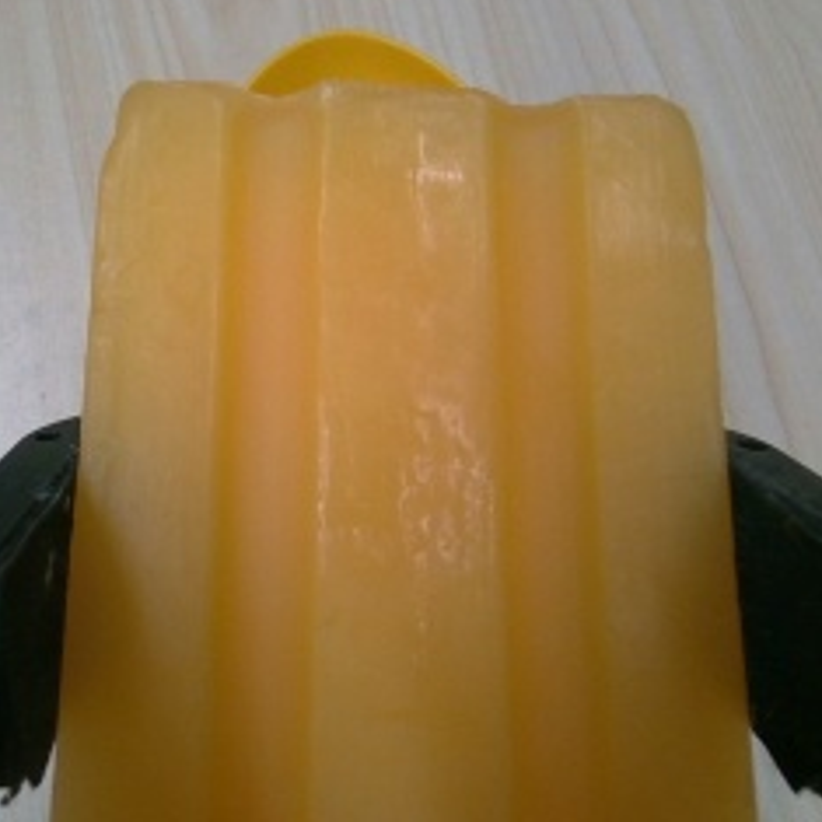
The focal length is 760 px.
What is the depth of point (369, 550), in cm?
7.3
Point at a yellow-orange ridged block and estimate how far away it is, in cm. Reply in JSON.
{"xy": [407, 613], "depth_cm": 7.2}
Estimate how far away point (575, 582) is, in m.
0.07
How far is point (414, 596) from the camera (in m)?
0.07
